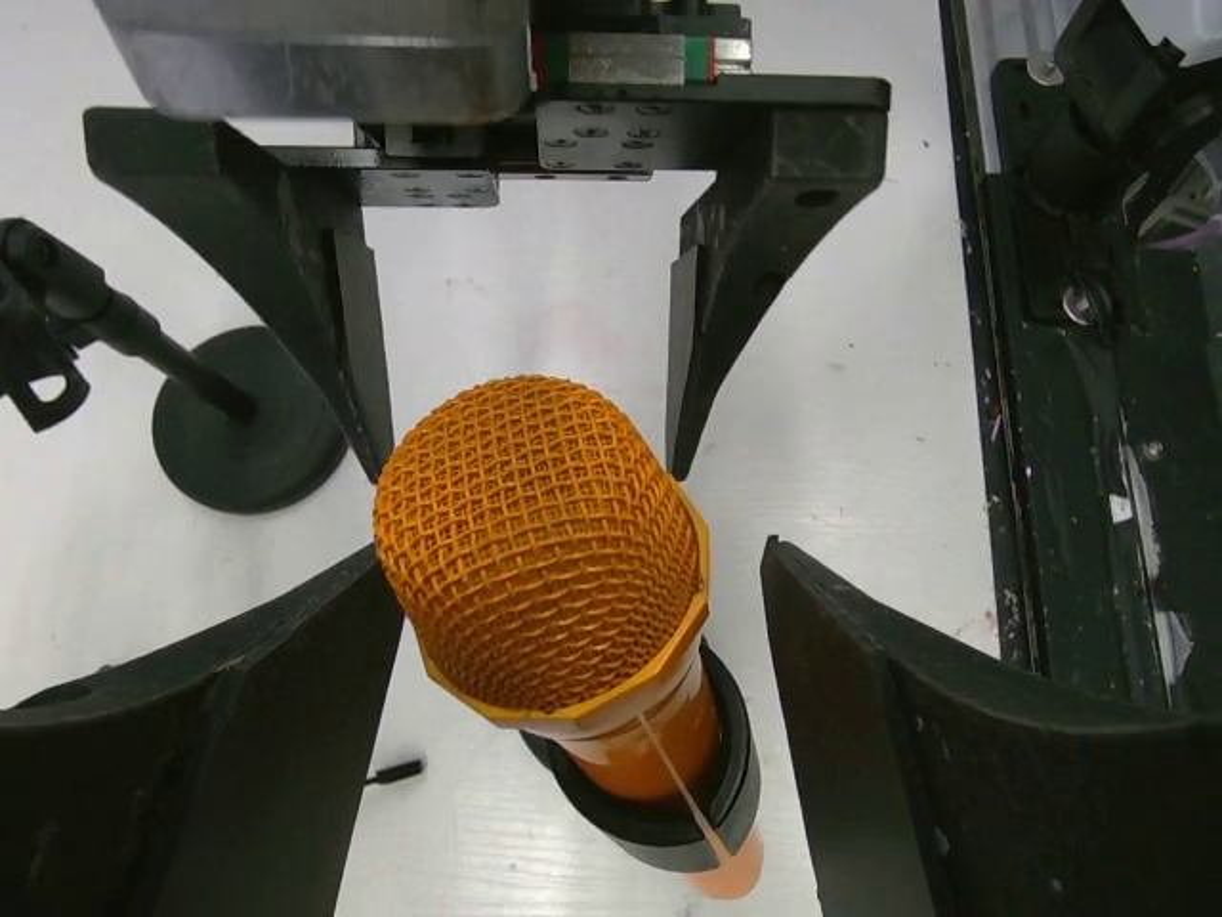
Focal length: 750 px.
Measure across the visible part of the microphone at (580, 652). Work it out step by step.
Actual size ≈ 3.9 cm
Edges: (466, 703), (708, 597)
Apparent size = √((708 - 466)² + (703 - 597)²) = 264 px
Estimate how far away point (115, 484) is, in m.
0.434
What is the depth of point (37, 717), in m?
0.067
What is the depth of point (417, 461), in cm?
10.7
